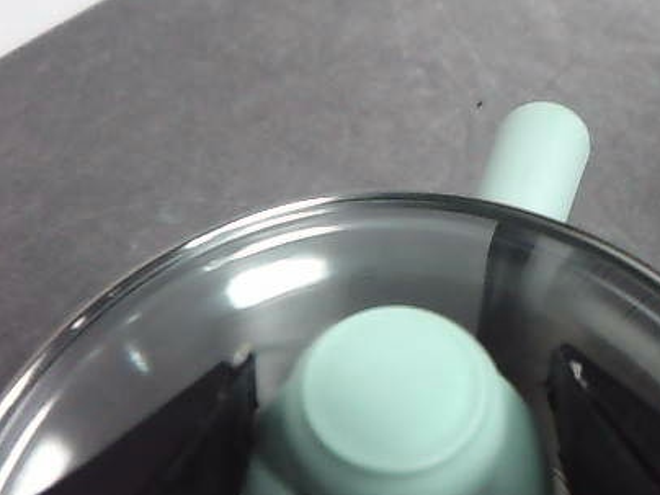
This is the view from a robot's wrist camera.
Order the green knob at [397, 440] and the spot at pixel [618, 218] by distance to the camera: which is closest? the green knob at [397, 440]
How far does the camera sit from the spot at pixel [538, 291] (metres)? about 0.181 metres
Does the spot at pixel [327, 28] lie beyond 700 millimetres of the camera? no
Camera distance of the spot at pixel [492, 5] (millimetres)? about 513 millimetres
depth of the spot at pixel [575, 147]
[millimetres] about 236 millimetres
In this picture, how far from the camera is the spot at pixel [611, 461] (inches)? about 3.6 inches
